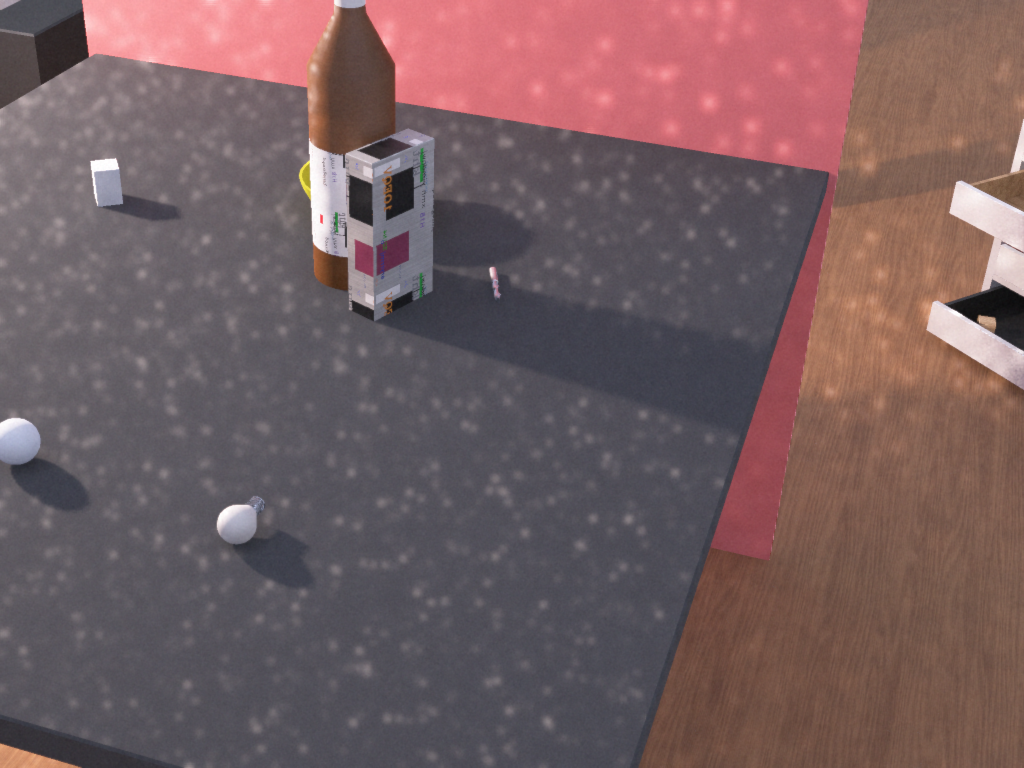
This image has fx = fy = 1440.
What distance separates the ball near (18,441) from the camera (m)? Leave out the unit.
1.21
Is the box near (390,223) less than 0.67 m from the camera? Write 1 for yes and 0 for no.
0
which of the block near (107,182) and the bottle near (344,124) does the camera see from farther away
block
Depth-wise, which is further back, pixel (555,125) or pixel (775,320)?
pixel (555,125)
How far are the ball near (18,441) and the box near (390,223) from each other (m)? Leave out the unit.
0.42
how far away is the block near (107,182) from the bottle near (344,124)
(Unit: m) Leave out the unit.
0.38
